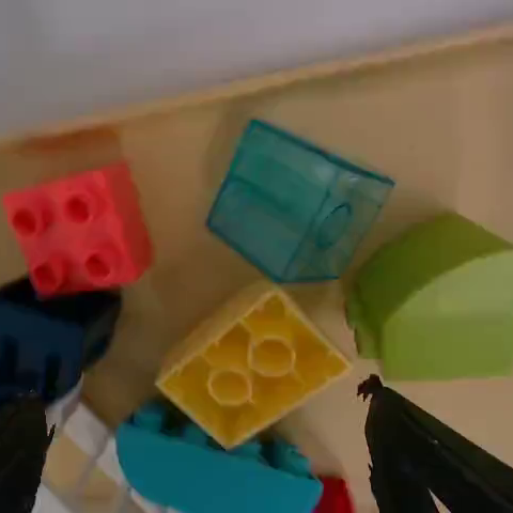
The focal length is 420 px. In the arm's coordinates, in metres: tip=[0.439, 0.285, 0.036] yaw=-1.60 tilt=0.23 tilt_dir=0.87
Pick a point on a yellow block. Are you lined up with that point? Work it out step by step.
Yellow block: at (254, 363)
Where the gripper would land: (224, 350)
Gap right in the image ~ 0.009 m
Gap up in the image ~ -0.003 m
Image right, in the arm's axes = (cos(yaw), sin(yaw)) = (cos(-1.60), sin(-1.60)) = (-0.029, -1.000)
Image up, in the arm's axes = (-sin(yaw), cos(yaw)) = (1.000, -0.029)
Move = gap right * image right + gap up * image up = 0.009 * (-0.029, -1.000) + (-0.003) * (1.000, -0.029) = (-0.003, -0.009) m
New position = tip + move = (0.439, 0.285) + (-0.003, -0.009) = (0.436, 0.276) m
Distance to move = sqrt((-0.003)**2 + (-0.009)**2) = 0.009 m
Lined up (within 0.02 m)? 0.009 < 0.02, so yes
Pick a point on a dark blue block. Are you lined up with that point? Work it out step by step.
Dark blue block: at (30, 342)
Where the gripper would land: (224, 350)
Gap right in the image ~ -0.055 m
Gap up in the image ~ 0.002 m
Image right, in the arm's axes = (cos(yaw), sin(yaw)) = (cos(-1.60), sin(-1.60)) = (-0.029, -1.000)
Image up, in the arm's axes = (-sin(yaw), cos(yaw)) = (1.000, -0.029)
Move = gap right * image right + gap up * image up = -0.055 * (-0.029, -1.000) + 0.002 * (1.000, -0.029) = (0.004, 0.055) m
New position = tip + move = (0.439, 0.285) + (0.004, 0.055) = (0.443, 0.340) m
Distance to move = sqrt(0.004**2 + 0.055**2) = 0.055 m
Lined up (within 0.02 m)? 0.055 >= 0.02, so no
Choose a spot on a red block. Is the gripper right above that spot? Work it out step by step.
Red block: at (80, 228)
Where the gripper would land: (224, 350)
Gap right in the image ~ -0.042 m
Gap up in the image ~ 0.034 m
Image right, in the arm's axes = (cos(yaw), sin(yaw)) = (cos(-1.60), sin(-1.60)) = (-0.029, -1.000)
Image up, in the arm's axes = (-sin(yaw), cos(yaw)) = (1.000, -0.029)
Move = gap right * image right + gap up * image up = -0.042 * (-0.029, -1.000) + 0.034 * (1.000, -0.029) = (0.035, 0.041) m
New position = tip + move = (0.439, 0.285) + (0.035, 0.041) = (0.474, 0.326) m
Distance to move = sqrt(0.035**2 + 0.041**2) = 0.054 m
Lined up (within 0.02 m)? 0.054 >= 0.02, so no
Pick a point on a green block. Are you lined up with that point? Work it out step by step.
Green block: at (441, 300)
Where the gripper would land: (224, 350)
Gap right in the image ~ 0.053 m
Gap up in the image ~ 0.022 m
Image right, in the arm's axes = (cos(yaw), sin(yaw)) = (cos(-1.60), sin(-1.60)) = (-0.029, -1.000)
Image up, in the arm's axes = (-sin(yaw), cos(yaw)) = (1.000, -0.029)
Move = gap right * image right + gap up * image up = 0.053 * (-0.029, -1.000) + 0.022 * (1.000, -0.029) = (0.020, -0.054) m
New position = tip + move = (0.439, 0.285) + (0.020, -0.054) = (0.459, 0.231) m
Distance to move = sqrt(0.020**2 + (-0.054)**2) = 0.058 m
Lined up (within 0.02 m)? 0.058 >= 0.02, so no
